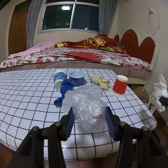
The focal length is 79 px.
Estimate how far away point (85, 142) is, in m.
0.163
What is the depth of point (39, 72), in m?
0.466
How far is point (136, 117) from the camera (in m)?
0.237
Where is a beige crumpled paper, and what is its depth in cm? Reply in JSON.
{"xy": [100, 80], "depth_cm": 38.1}
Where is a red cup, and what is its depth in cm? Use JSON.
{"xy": [120, 85], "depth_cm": 31.4}
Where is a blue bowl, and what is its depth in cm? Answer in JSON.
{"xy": [76, 78], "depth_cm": 34.1}
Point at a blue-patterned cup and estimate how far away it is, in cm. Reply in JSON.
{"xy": [59, 79], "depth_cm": 30.9}
